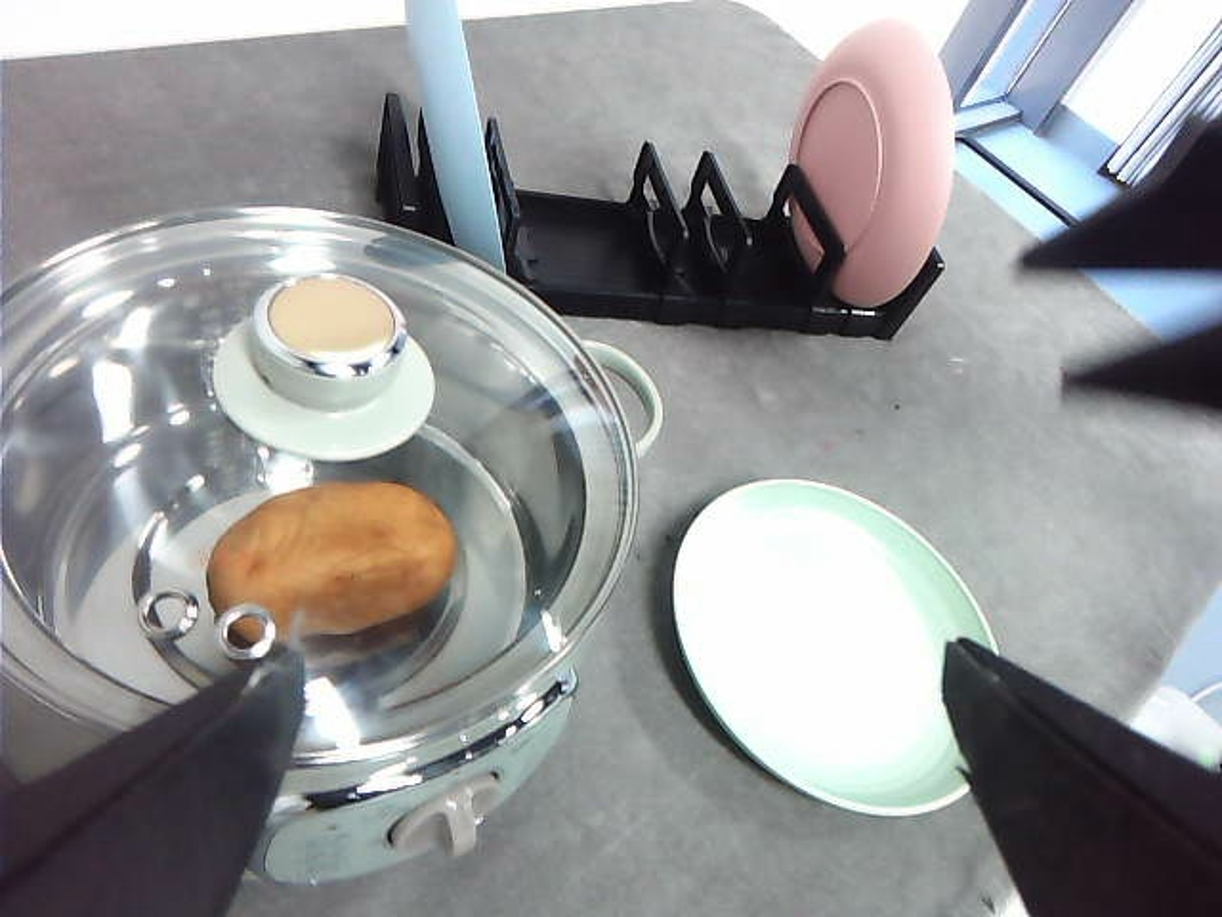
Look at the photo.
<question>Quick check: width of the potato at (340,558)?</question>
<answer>6.0 centimetres</answer>
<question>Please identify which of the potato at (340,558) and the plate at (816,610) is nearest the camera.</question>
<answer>the potato</answer>
